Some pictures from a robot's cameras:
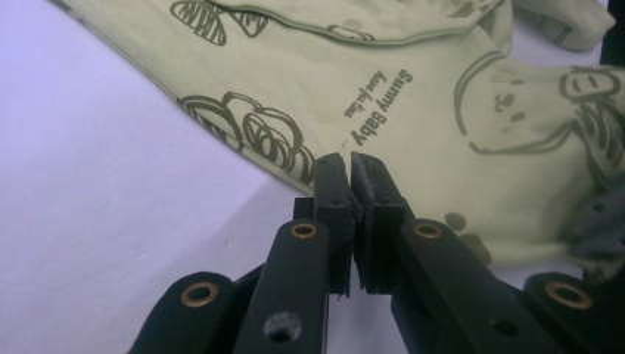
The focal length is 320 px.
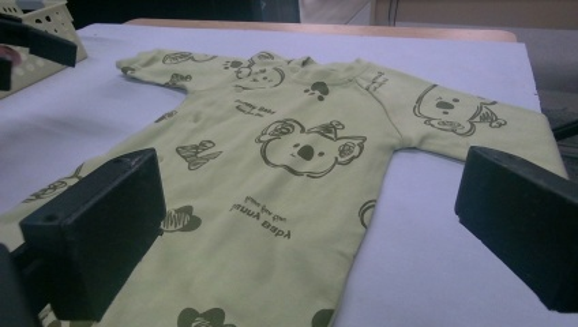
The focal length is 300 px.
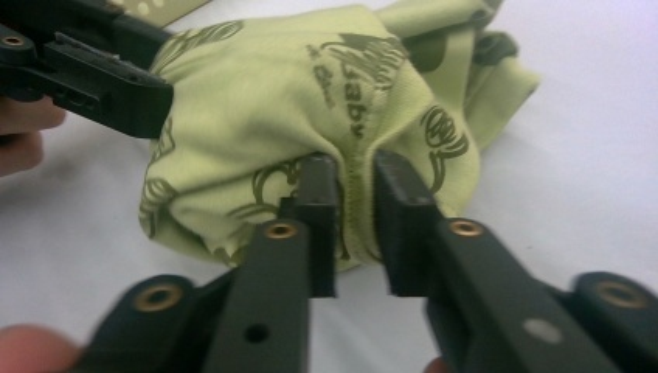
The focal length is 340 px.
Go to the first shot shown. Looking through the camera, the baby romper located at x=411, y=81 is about 140 millimeters away.
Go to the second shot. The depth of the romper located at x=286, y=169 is 235 millimeters.
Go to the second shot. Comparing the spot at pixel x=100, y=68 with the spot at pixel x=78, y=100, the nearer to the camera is the spot at pixel x=78, y=100.
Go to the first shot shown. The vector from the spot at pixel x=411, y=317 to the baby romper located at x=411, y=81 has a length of 106 millimeters.
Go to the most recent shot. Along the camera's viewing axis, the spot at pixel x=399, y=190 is 80 millimeters out.
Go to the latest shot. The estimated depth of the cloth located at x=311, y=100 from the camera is 95 millimeters.
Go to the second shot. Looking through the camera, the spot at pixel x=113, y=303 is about 169 millimeters away.
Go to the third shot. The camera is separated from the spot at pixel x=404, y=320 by 127 millimeters.
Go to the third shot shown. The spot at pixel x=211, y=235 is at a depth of 106 millimeters.
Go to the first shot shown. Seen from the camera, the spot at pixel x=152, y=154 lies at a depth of 107 millimeters.
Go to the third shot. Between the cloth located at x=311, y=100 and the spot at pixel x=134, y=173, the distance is 164 millimeters.
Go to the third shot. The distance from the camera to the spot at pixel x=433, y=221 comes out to 76 millimeters.
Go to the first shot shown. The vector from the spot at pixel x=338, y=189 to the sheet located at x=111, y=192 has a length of 71 millimeters.
